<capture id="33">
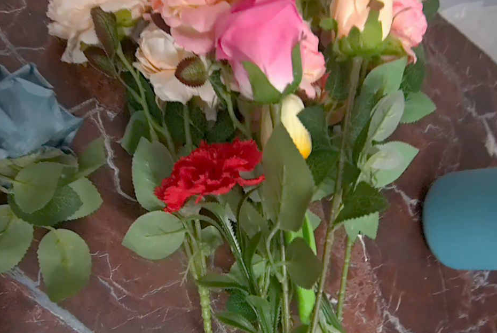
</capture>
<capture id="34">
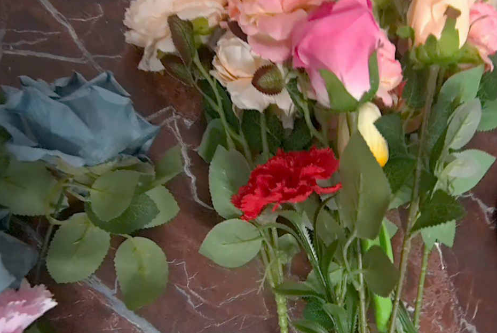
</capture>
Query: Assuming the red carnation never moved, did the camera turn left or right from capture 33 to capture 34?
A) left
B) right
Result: A
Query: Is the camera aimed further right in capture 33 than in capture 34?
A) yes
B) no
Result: A
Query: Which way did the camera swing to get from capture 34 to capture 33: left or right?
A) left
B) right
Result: B
